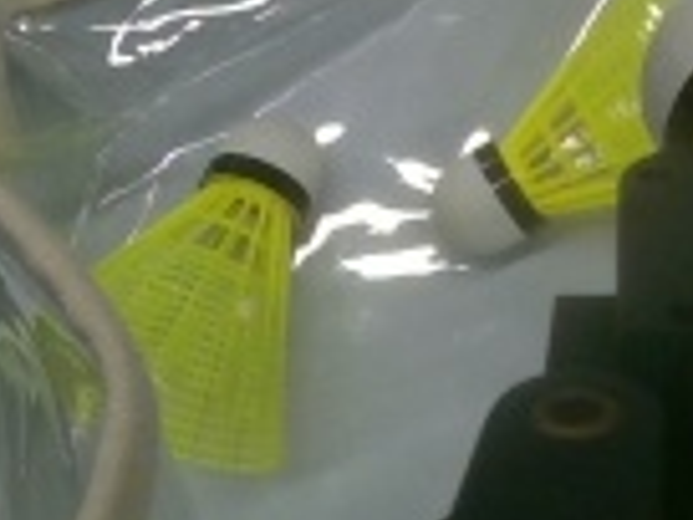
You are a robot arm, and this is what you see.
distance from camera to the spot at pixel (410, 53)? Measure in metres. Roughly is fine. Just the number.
0.31

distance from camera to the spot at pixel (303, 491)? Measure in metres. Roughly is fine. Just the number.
0.29

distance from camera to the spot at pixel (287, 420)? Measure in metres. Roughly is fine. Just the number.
0.30

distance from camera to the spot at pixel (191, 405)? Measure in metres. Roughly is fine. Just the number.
0.27

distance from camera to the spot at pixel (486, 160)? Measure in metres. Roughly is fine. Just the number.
0.27

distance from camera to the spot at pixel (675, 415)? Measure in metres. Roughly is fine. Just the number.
0.08

